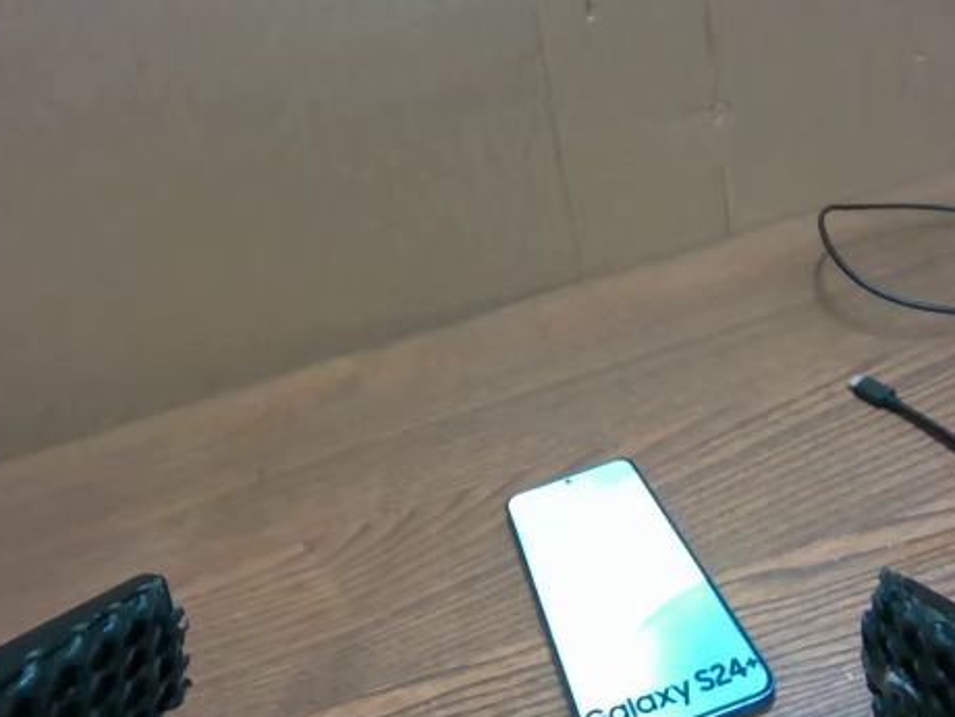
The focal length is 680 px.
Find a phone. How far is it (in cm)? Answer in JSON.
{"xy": [665, 674], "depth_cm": 26.1}
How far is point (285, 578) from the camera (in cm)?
37.8
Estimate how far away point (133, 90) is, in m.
0.521
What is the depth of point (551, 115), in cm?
57.2
